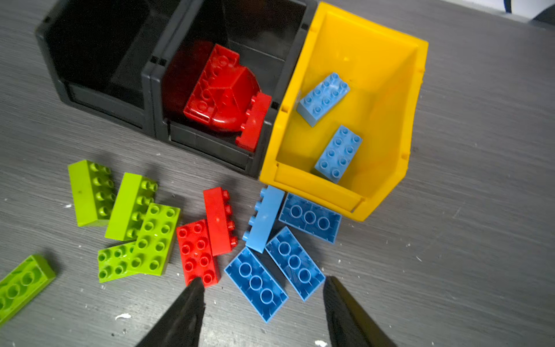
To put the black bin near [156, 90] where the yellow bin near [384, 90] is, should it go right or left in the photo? Right
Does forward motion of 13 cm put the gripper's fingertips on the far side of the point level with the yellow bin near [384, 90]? No
